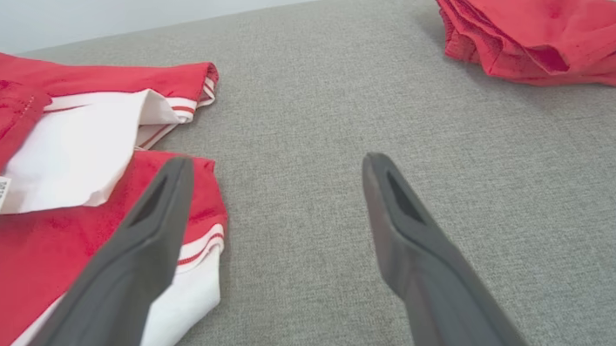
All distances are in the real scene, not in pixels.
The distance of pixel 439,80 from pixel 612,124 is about 107mm.
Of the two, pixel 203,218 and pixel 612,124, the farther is pixel 612,124.
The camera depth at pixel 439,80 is 299mm.
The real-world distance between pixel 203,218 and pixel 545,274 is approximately 165mm.
